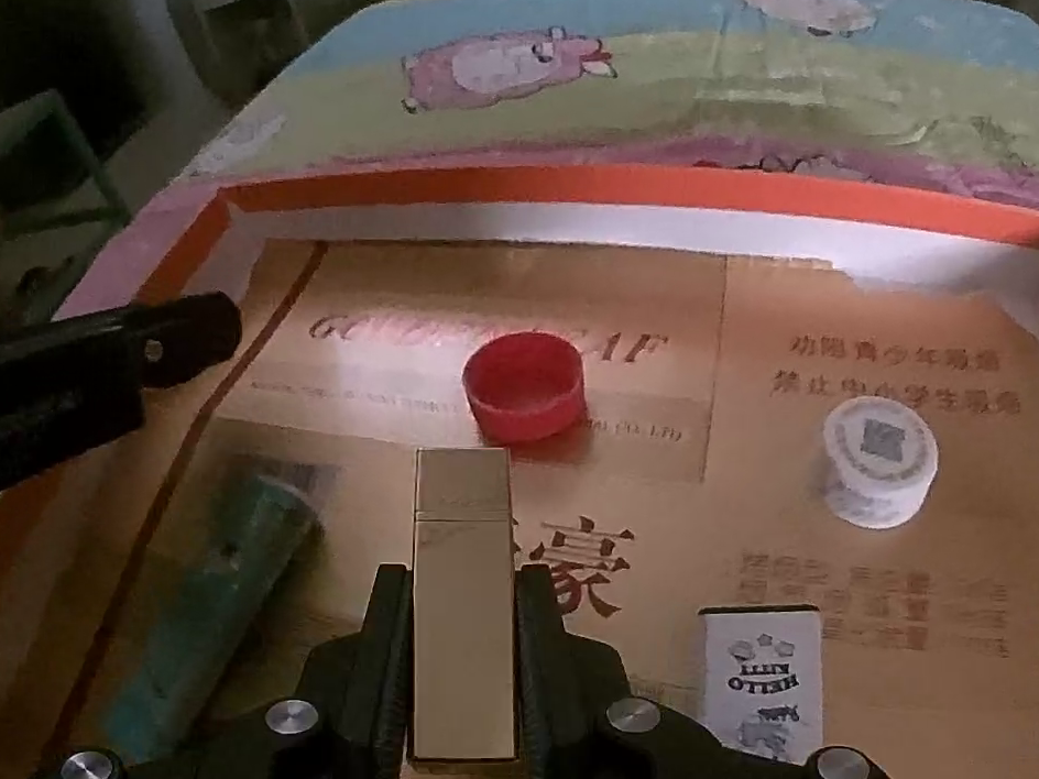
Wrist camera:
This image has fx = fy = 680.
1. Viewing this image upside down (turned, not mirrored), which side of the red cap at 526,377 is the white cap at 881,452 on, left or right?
left
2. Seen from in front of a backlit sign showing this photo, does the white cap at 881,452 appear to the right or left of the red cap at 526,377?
right
